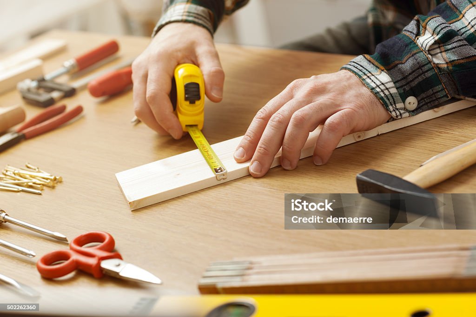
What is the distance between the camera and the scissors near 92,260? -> Depth: 29.6 in.
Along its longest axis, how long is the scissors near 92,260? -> I'd put the scissors near 92,260 at 5.1 in.
